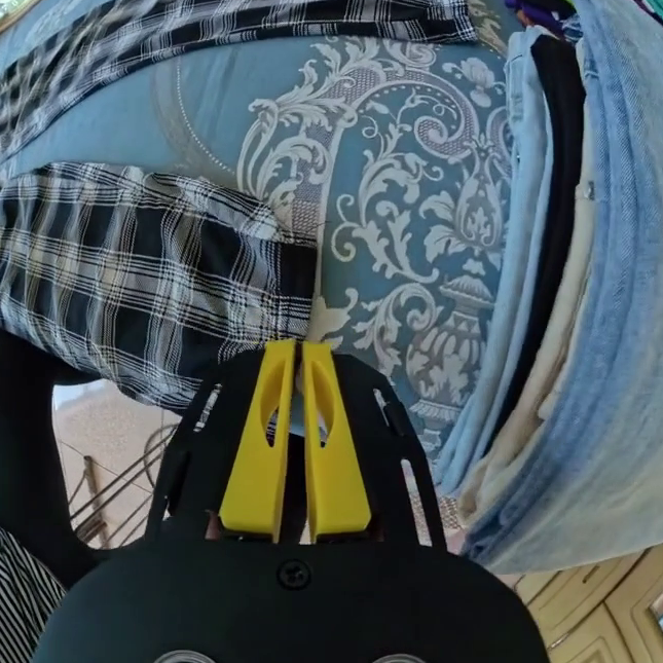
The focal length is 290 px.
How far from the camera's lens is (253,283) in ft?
0.59

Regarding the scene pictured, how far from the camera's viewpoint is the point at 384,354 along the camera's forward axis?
185 millimetres

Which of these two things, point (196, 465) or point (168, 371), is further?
point (168, 371)

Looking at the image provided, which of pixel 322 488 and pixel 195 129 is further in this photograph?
pixel 195 129

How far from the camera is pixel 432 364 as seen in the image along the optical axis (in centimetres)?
18.4

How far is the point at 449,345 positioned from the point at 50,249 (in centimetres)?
35.9

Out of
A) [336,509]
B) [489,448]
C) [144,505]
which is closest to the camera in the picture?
[336,509]

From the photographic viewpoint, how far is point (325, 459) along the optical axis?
7.1 centimetres

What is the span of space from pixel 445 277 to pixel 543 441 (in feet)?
0.37

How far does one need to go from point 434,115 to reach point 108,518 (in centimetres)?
154.7

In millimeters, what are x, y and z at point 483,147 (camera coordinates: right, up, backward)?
(112, 131, -170)

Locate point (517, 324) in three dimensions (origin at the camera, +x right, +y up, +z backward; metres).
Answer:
(0.108, 0.006, -0.151)

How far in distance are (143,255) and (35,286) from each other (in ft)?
0.51

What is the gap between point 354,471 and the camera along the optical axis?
69 millimetres

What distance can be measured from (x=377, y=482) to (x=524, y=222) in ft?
0.54

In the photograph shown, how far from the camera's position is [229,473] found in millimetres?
63

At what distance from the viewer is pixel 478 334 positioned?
181 mm

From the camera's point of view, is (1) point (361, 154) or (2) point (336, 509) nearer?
(2) point (336, 509)

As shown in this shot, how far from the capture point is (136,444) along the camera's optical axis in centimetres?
76.1

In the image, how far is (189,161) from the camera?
0.18 meters

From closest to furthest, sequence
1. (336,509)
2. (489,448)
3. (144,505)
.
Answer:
(336,509), (489,448), (144,505)

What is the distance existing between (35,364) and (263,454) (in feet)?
1.45

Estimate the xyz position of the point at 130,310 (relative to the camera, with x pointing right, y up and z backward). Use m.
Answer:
(-0.153, 0.019, -0.187)
